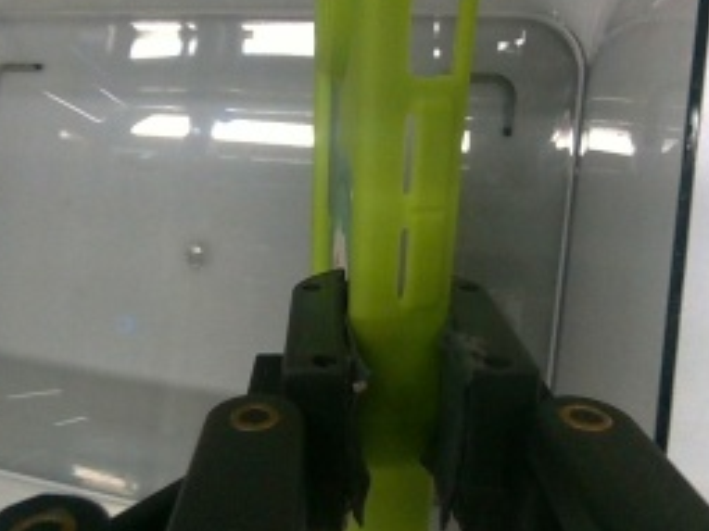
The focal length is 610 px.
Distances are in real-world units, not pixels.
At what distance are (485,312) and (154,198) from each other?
0.145 meters

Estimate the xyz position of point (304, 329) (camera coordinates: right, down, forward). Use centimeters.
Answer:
(-0.7, 0.9, 8.7)

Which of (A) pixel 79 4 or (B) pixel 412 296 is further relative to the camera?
(A) pixel 79 4

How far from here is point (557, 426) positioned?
0.233 feet

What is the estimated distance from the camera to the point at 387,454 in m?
0.090

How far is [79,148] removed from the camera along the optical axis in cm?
21.0

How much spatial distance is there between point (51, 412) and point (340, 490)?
0.536 feet

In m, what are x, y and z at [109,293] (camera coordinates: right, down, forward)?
(-0.084, 0.009, 0.202)

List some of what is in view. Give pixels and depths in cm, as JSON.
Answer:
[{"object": "bin", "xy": [15, 237], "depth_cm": 21.2}]

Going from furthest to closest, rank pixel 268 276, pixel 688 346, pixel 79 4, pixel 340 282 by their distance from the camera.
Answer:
pixel 79 4 > pixel 268 276 > pixel 688 346 > pixel 340 282

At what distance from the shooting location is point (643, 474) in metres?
0.063

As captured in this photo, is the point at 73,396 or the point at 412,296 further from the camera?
the point at 73,396

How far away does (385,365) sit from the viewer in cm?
8.8

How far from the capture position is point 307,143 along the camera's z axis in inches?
7.64

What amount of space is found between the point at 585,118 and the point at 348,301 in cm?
12.1

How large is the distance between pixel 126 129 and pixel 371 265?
0.506 feet

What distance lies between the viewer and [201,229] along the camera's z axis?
7.80 inches

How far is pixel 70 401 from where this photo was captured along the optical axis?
0.201m
